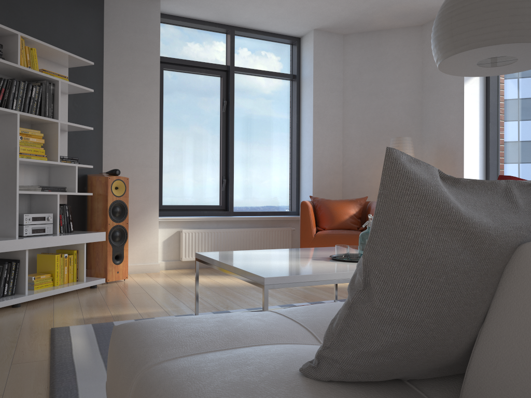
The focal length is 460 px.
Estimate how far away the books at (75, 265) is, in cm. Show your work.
Endpoints: (73, 249), (73, 281)
Physical size ≈ 27.7 cm
Size in the image = 281 - 249 = 32 px
Distance = focal length × physical size / size in the image = 460 × 27.7 / 32 = 398.2 cm
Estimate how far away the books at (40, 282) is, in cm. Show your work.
Endpoints: (28, 283), (52, 280)
Physical size ≈ 19.9 cm
Size in the image = √((52 - 28)² + (283 - 280)²) = 24 px
Distance = focal length × physical size / size in the image = 460 × 19.9 / 24 = 381.4 cm
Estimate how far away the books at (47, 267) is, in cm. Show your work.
Endpoints: (54, 253), (54, 286)
Physical size ≈ 27.1 cm
Size in the image = 286 - 253 = 33 px
Distance = focal length × physical size / size in the image = 460 × 27.1 / 33 = 377.8 cm
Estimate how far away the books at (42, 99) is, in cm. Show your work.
Endpoints: (43, 80), (43, 116)
Physical size ≈ 29.8 cm
Size in the image = 116 - 80 = 36 px
Distance = focal length × physical size / size in the image = 460 × 29.8 / 36 = 380.8 cm
